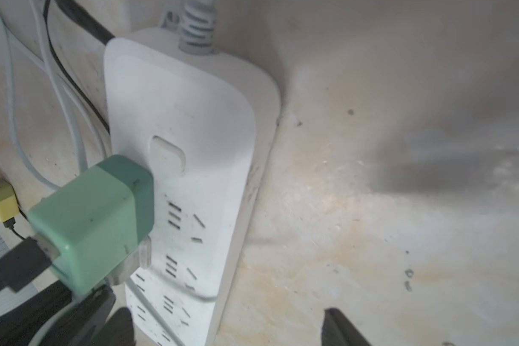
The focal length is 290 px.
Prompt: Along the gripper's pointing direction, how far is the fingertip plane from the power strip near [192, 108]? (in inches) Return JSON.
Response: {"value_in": 1.3}

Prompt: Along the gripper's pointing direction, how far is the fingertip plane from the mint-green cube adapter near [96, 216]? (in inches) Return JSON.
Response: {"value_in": 1.0}

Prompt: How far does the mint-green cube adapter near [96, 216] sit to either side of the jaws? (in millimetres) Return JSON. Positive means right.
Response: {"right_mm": -53}

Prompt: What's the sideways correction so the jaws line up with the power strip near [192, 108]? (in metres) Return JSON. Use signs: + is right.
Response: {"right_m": -0.014}

